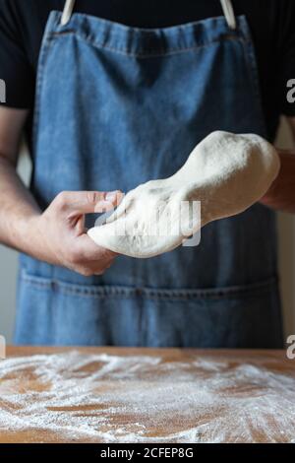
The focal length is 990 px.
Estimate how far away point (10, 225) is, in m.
1.58
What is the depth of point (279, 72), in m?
1.70
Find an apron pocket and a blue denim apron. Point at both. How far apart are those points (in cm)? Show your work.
Apron pocket: pixel (147, 315), depth: about 173.6 cm
Blue denim apron: pixel (130, 145), depth: about 163.5 cm
Difference across the image: about 29.2 cm
Depth difference = 173.6 - 163.5 = 10.1 cm
Distance = sqrt(difference across the image^2 + depth difference^2) = sqrt(29.2^2 + 10.1^2) = 30.9 cm
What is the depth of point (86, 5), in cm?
165.6
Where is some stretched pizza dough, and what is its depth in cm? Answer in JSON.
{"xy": [196, 180], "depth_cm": 136.5}
